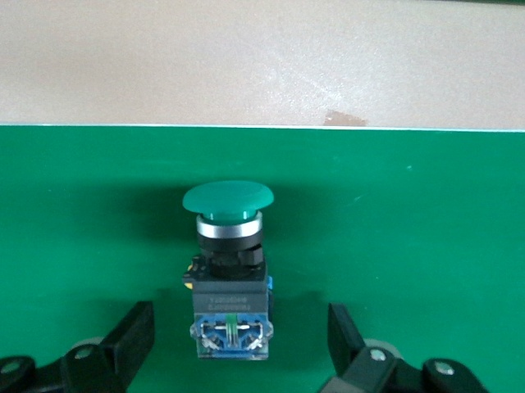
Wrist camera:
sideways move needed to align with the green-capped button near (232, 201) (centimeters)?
0.3 cm to the left
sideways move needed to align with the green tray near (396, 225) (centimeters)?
7.5 cm to the right
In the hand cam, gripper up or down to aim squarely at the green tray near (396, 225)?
Up
